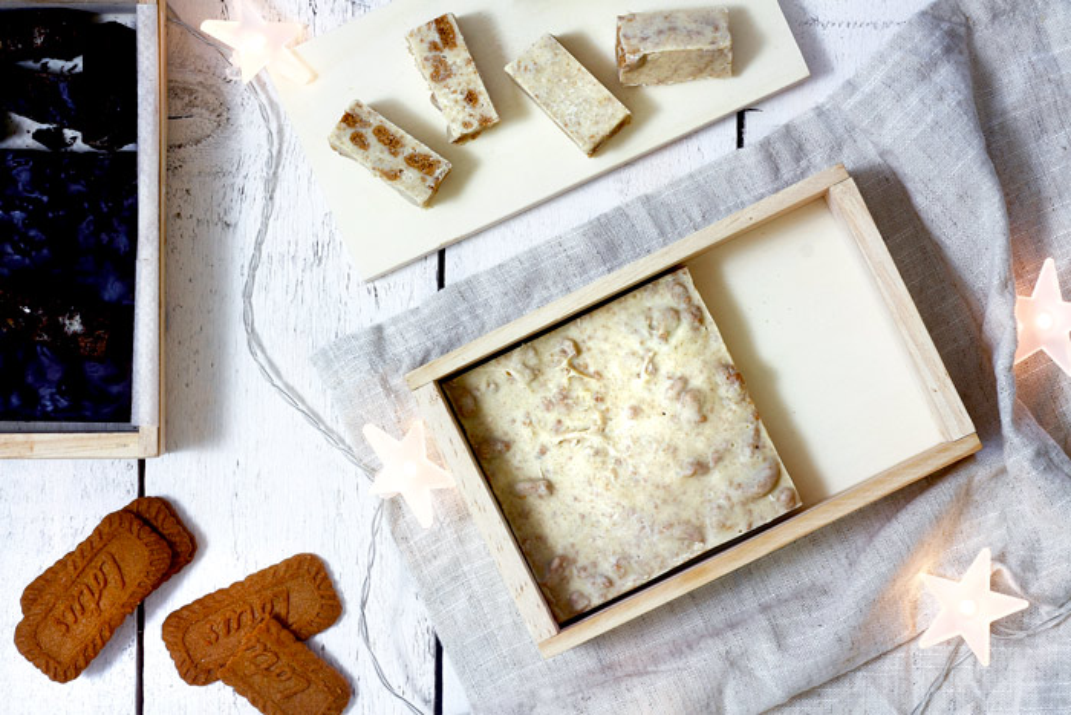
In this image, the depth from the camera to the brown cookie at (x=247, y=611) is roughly 59.0 centimetres.
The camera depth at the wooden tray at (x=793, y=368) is 55.8 centimetres.
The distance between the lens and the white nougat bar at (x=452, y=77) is 57.7 centimetres.
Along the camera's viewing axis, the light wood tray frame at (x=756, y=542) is 52.4 centimetres out.
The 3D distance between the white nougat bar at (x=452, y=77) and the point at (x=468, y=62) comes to 0.9 centimetres.
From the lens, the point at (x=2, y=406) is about 57.2 centimetres away.
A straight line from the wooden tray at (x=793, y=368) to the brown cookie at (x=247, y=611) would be 23.9 centimetres long.
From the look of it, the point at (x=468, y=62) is 57.7 centimetres from the camera.
